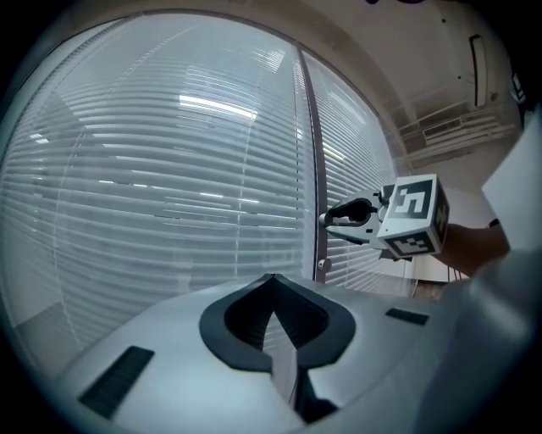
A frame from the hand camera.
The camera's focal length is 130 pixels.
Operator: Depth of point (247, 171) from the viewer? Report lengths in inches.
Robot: 8.8
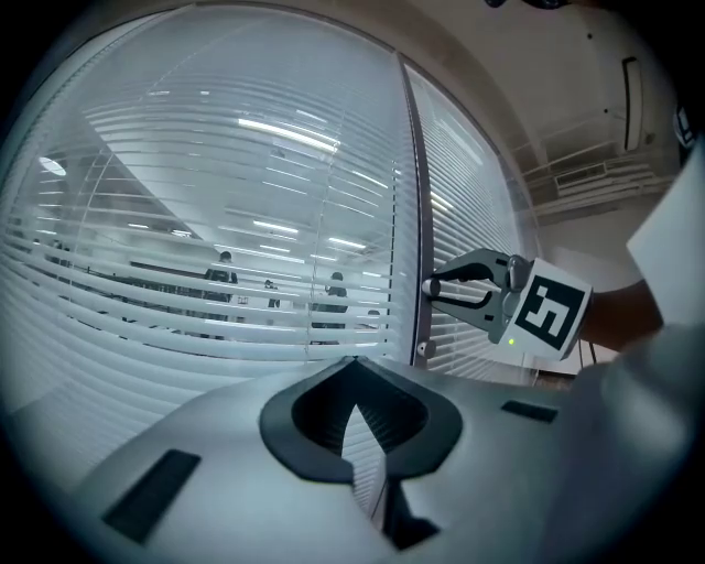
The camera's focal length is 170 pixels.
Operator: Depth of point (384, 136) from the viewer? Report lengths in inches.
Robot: 10.5
